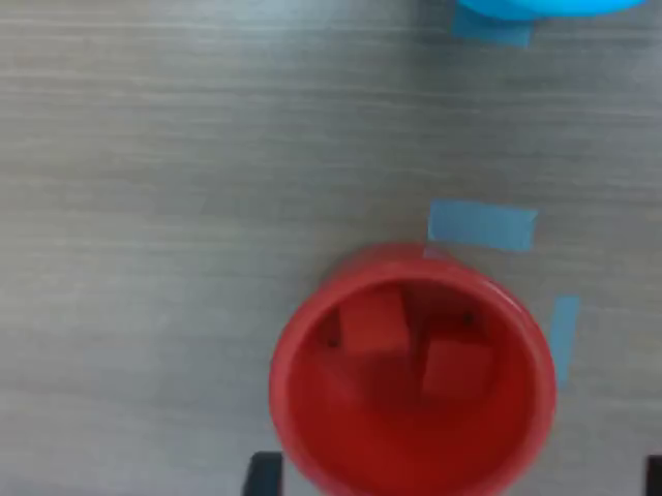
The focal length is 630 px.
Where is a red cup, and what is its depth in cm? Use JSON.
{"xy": [417, 392], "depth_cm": 28.1}
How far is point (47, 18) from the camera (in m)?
0.259
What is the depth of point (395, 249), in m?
0.249
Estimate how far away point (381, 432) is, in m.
0.265
